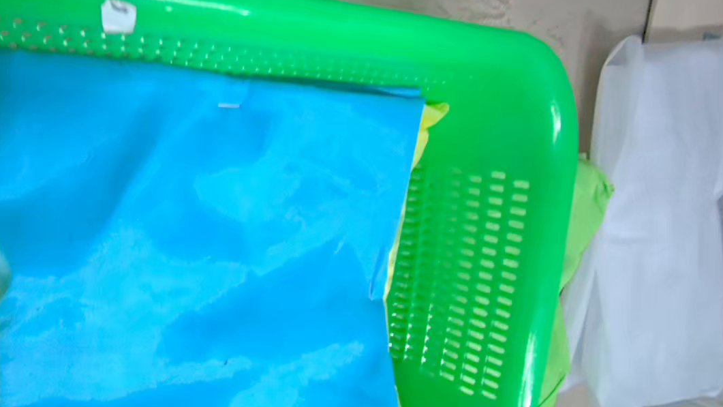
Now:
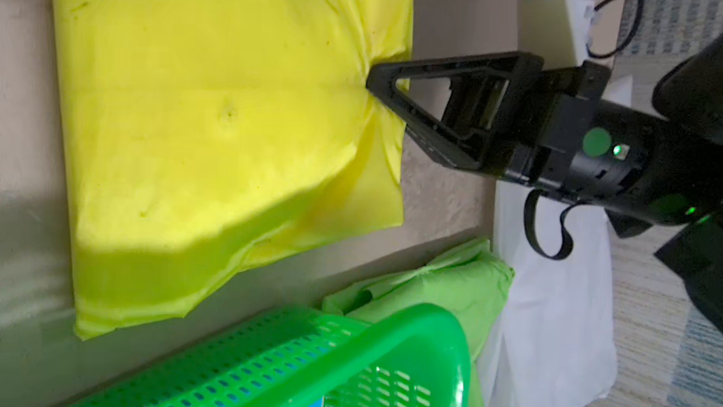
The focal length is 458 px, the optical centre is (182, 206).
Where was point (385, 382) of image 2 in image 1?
[478, 192]
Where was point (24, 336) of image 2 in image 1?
hidden
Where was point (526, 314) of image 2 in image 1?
[623, 253]
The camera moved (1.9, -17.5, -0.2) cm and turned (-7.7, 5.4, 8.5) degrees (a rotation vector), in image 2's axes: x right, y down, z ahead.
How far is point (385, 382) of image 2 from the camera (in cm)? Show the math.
In image 1: (478, 192)
Lens distortion: small, but non-square pixels can throw off triangulation
Depth ~ 29.0 cm
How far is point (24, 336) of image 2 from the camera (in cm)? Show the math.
In image 1: hidden, so can't triangulate
Depth ~ 22.1 cm
